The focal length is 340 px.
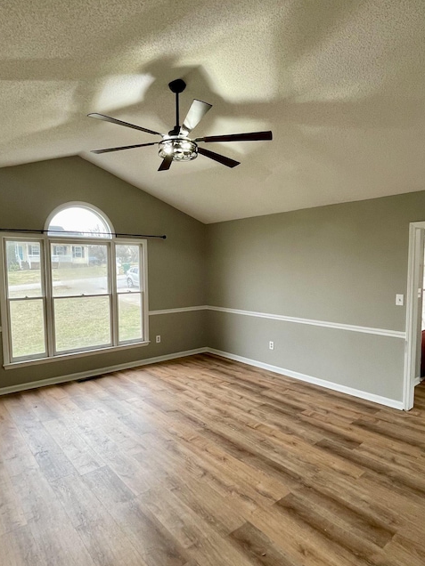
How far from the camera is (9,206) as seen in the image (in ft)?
14.4

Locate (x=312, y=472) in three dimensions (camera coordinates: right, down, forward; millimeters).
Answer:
(798, 1516, 2602)

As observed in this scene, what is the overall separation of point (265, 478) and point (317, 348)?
2.36 metres

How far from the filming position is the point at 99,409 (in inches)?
151

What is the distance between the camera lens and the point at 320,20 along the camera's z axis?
1797 mm

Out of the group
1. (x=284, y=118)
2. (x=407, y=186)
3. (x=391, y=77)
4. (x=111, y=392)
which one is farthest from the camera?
(x=111, y=392)

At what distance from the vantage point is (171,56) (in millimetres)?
2173

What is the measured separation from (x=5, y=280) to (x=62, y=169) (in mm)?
1703

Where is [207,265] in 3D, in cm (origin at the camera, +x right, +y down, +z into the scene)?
(-10, -31, 640)

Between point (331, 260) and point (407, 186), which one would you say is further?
point (331, 260)

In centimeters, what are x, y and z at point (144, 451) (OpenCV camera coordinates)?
(-60, 152, 294)

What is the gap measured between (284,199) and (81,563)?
424 centimetres

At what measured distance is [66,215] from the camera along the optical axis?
4.88 metres

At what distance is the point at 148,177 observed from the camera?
5011mm

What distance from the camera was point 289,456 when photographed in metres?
2.82

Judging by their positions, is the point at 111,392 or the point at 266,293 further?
the point at 266,293

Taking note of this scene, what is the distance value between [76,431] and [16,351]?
180cm

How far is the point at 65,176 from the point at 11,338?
2.33 meters

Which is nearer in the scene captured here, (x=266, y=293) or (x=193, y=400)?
(x=193, y=400)

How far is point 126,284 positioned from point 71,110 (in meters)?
3.07

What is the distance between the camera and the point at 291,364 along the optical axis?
4.91 m

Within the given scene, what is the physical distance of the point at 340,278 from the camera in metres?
4.30

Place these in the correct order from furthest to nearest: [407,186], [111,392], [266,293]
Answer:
[266,293] > [111,392] > [407,186]
